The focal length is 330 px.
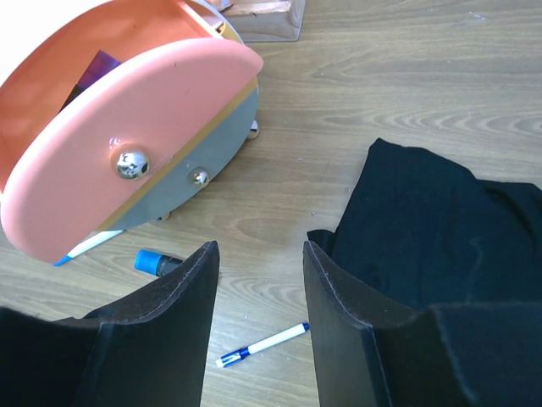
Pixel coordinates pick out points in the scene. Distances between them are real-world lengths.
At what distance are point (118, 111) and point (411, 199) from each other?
272 millimetres

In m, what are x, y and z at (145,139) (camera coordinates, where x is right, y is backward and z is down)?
(-0.080, -0.207, -0.041)

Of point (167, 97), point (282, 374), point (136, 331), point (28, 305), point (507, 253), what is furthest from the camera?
point (28, 305)

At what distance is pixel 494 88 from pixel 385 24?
14.8cm

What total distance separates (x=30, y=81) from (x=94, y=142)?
0.296 feet

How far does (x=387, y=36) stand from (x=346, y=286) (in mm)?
402

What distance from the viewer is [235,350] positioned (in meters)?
0.375

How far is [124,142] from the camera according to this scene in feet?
0.652

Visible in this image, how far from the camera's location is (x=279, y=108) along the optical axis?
0.420 meters

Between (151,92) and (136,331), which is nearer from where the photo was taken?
(136,331)

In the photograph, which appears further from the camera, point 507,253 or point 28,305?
point 28,305

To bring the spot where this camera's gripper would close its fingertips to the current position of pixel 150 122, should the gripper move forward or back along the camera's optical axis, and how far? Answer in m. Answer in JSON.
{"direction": "forward", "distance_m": 0.051}

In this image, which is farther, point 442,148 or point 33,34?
point 442,148

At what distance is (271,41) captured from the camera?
0.439 metres

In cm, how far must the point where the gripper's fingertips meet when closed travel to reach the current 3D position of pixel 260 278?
24.4

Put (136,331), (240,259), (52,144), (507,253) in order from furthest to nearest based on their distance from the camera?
1. (240,259)
2. (507,253)
3. (52,144)
4. (136,331)

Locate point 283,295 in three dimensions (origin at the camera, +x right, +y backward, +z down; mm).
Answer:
(11, -374, 101)

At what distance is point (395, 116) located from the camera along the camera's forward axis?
0.381 meters

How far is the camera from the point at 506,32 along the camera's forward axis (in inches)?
14.49

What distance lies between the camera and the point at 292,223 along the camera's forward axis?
38.7 cm

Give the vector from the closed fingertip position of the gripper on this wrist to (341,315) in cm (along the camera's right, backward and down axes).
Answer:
(2.0, 8.0, 0.3)

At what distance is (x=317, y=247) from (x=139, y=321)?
0.083 metres

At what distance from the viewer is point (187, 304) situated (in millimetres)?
96

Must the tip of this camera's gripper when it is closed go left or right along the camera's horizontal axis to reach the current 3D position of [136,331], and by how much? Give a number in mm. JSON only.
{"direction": "left", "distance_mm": 20}

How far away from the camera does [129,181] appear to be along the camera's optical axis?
227 mm

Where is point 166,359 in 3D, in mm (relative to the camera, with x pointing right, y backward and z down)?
(-25, -78, 36)

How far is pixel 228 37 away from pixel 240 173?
7.42 inches
